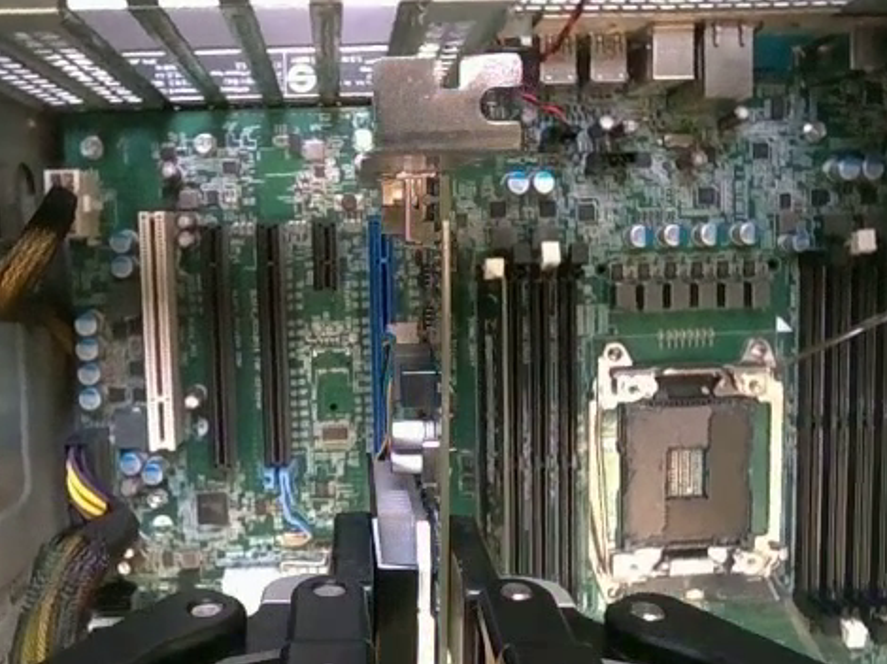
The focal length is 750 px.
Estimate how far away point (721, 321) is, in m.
0.281
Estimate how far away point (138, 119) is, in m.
0.273
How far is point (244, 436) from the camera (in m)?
0.281
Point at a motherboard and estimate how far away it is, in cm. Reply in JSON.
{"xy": [314, 417], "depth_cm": 28.1}
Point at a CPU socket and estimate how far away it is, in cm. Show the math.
Location: (684, 472)
Endpoints: (684, 366), (689, 583)
Size in pixels = √((689 − 684)² + (583 − 366)²) = 217 px
Real size ≈ 8.3 cm
Distance = focal length × real size ÷ size in pixels = 750 × 8.3 ÷ 217 = 28.7 cm
